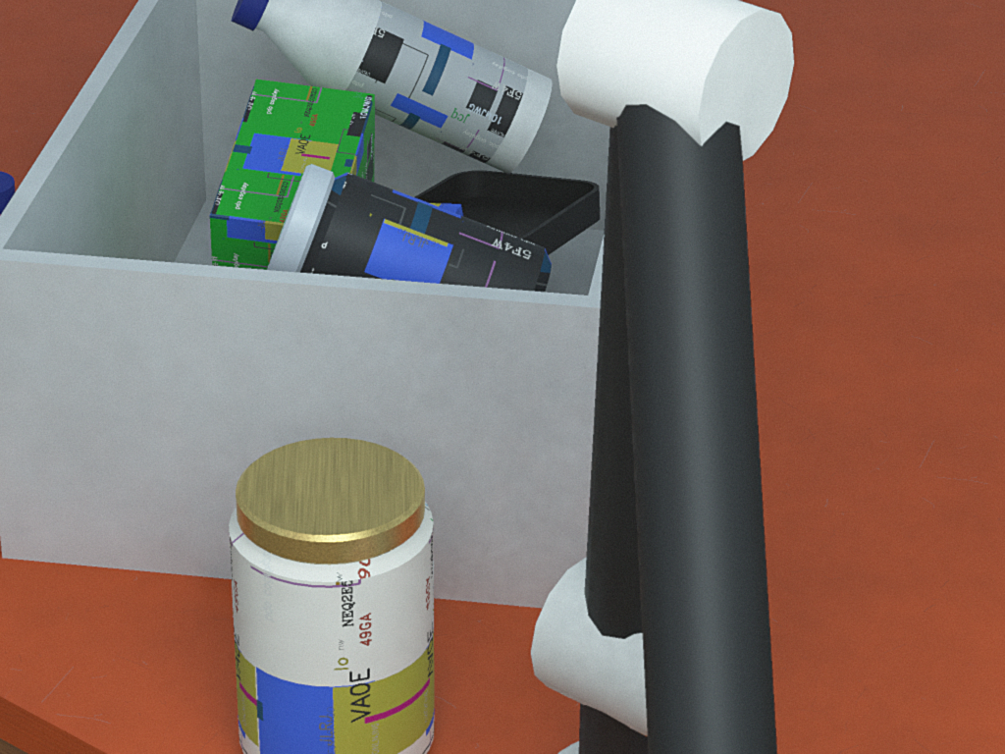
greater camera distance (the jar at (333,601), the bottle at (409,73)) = bottle
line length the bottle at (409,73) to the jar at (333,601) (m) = 0.44
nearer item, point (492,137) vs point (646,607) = point (646,607)
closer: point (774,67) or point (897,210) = point (774,67)
